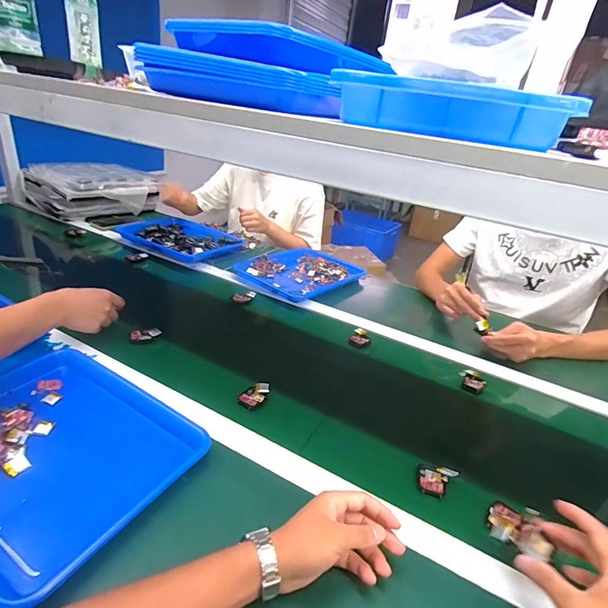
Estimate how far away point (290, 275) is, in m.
1.085
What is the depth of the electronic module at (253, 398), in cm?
62.5
